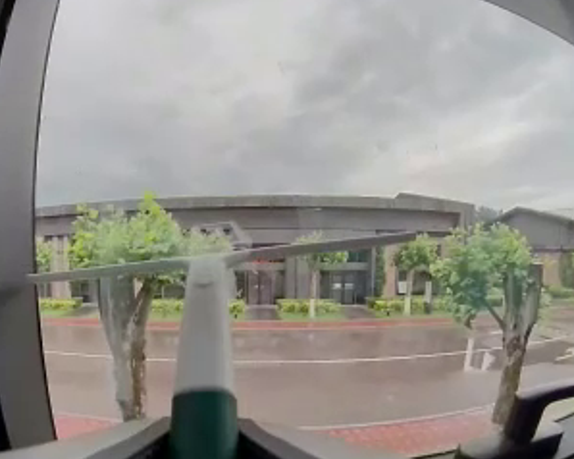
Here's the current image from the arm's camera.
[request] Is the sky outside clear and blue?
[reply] No, it's grey and cloudy
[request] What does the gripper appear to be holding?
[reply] A squeegee-like tool with a white and green handle
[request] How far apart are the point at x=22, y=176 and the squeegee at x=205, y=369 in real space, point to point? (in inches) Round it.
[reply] 7 inches
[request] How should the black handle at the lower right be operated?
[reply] Grip it firmly and move it gently, without forcing
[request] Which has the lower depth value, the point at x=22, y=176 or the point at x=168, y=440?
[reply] the point at x=168, y=440
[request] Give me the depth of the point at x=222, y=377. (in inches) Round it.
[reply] 4 inches
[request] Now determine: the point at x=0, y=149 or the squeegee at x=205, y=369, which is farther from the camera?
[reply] the point at x=0, y=149
